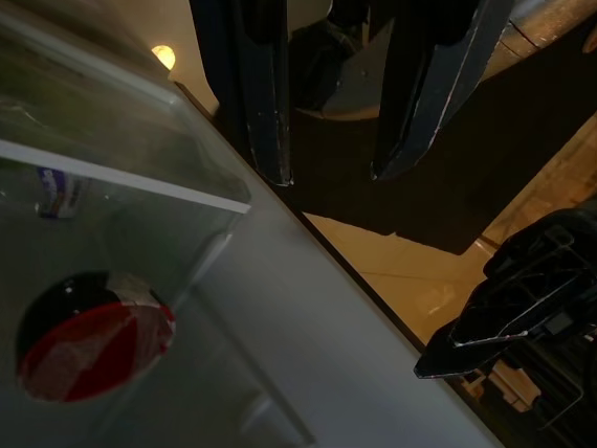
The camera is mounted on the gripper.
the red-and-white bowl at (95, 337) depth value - 39.7 cm
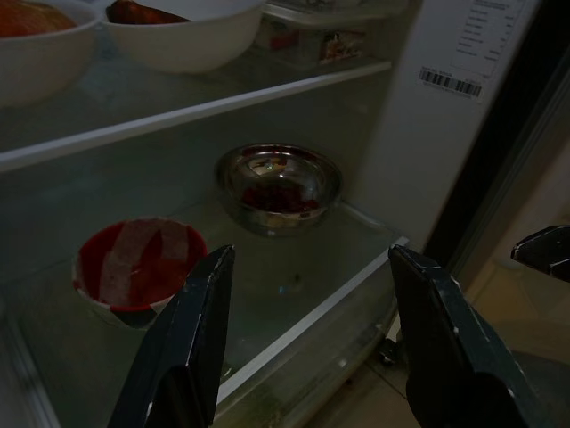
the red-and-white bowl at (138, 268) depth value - 40.7 cm
